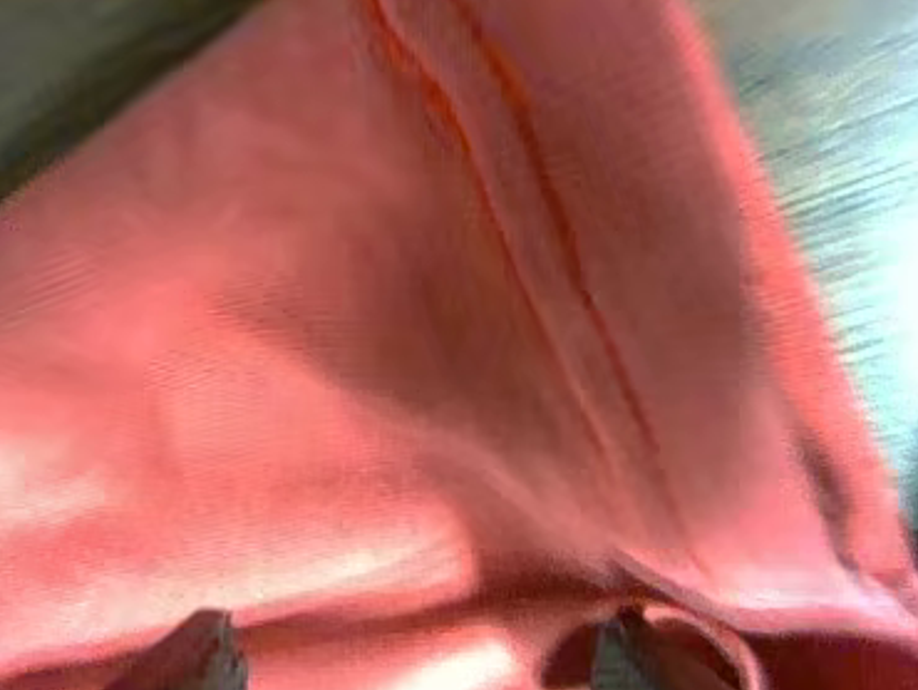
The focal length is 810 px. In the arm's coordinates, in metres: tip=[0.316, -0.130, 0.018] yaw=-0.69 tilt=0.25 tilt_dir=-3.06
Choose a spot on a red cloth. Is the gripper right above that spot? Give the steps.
Red cloth: at (363, 371)
Spot straight below the gripper: (442, 518)
Offset right in the image ≈ -0.011 m
Offset up in the image ≈ 0.022 m
Image right, in the arm's axes = (cos(yaw), sin(yaw)) = (cos(-0.69), sin(-0.69)) = (0.771, -0.637)
Image up, in the arm's axes = (-sin(yaw), cos(yaw)) = (0.637, 0.771)
Move = offset right × image right + offset up × image up = -0.011 × (0.771, -0.637) + 0.022 × (0.637, 0.771) = (0.006, 0.024) m
Goal = tip + move = (0.316, -0.130) + (0.006, 0.024) = (0.322, -0.106) m
Distance to move = √(0.006² + 0.024²) = 0.025 m
Lined up (within 0.02 m)? 0.025 ≥ 0.02, so no
